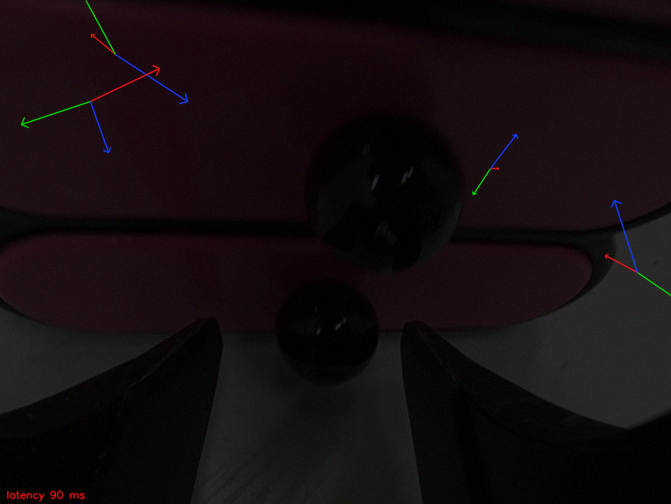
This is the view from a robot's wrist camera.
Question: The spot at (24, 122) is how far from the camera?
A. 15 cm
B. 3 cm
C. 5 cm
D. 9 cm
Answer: D.

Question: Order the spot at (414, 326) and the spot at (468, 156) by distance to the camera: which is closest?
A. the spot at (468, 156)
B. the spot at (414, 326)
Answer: A.

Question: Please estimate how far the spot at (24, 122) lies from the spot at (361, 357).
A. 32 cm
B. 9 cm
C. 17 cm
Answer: B.

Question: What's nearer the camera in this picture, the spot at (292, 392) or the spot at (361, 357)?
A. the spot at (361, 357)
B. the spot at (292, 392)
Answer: A.

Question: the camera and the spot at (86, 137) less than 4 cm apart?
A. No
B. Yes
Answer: A.

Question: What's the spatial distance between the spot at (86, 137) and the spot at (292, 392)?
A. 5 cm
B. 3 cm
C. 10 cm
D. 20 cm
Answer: C.

